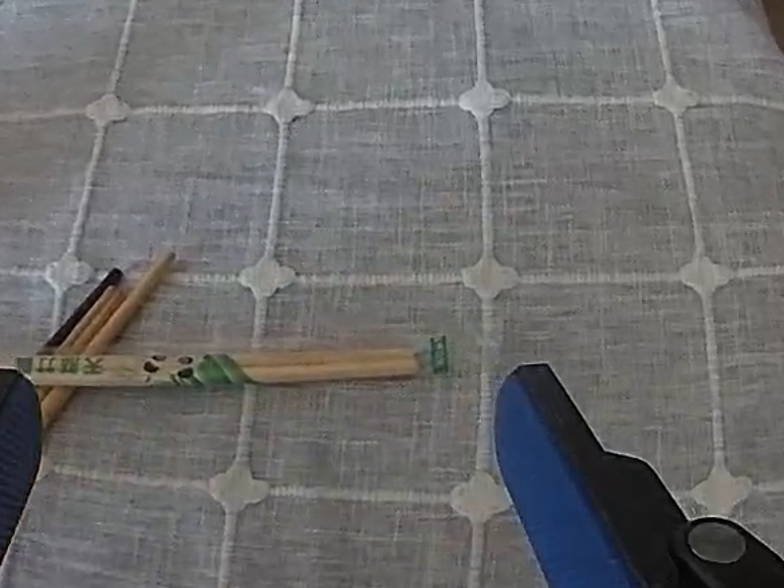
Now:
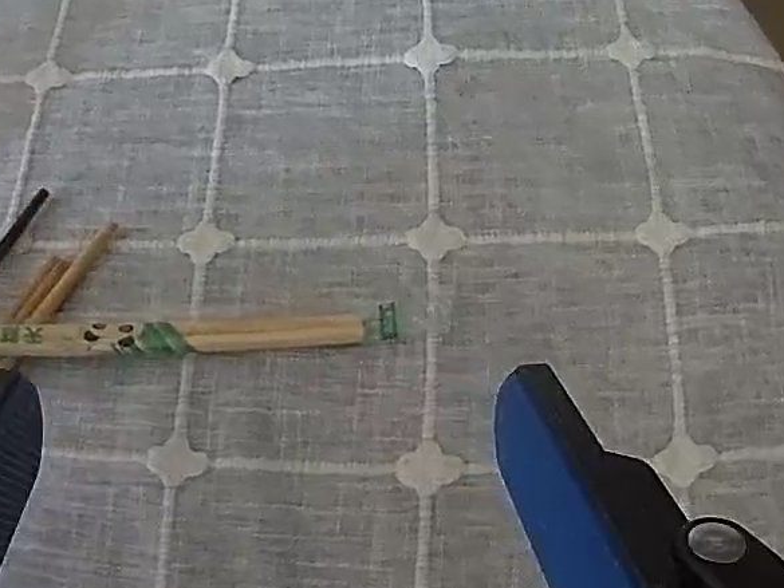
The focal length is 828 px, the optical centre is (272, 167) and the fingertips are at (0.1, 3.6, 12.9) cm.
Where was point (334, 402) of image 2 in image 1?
[391, 433]
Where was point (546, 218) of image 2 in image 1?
[595, 259]
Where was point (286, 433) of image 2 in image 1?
[344, 462]
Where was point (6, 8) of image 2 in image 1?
[64, 40]
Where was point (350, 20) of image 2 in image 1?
[406, 63]
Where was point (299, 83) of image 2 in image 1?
[357, 124]
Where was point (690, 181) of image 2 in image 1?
[731, 225]
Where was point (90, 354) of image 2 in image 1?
[149, 384]
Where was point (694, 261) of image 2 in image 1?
[735, 302]
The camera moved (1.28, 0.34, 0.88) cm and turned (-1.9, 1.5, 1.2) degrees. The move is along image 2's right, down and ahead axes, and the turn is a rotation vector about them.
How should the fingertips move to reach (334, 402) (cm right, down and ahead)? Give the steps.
Same point in image 1: (391, 433)
Lens distortion: too large to triangulate
Estimated depth ~ 22.7 cm
Right of the camera ~ 1.7 cm
Down from the camera ~ 6.6 cm
Offset = (right, down, depth) - fingertips = (1.7, 6.6, 22.7) - (0.1, 3.6, 12.9) = (1.6, 3.0, 9.8) cm
Between the fingers? no
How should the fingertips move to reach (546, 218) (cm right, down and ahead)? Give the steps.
Same point in image 1: (595, 259)
Lens distortion: too large to triangulate
Estimated depth ~ 24.2 cm
Right of the camera ~ 8.3 cm
Down from the camera ~ 1.6 cm
Offset = (right, down, depth) - fingertips = (8.3, 1.6, 24.2) - (0.1, 3.6, 12.9) = (8.2, -2.0, 11.3) cm
Between the fingers? no
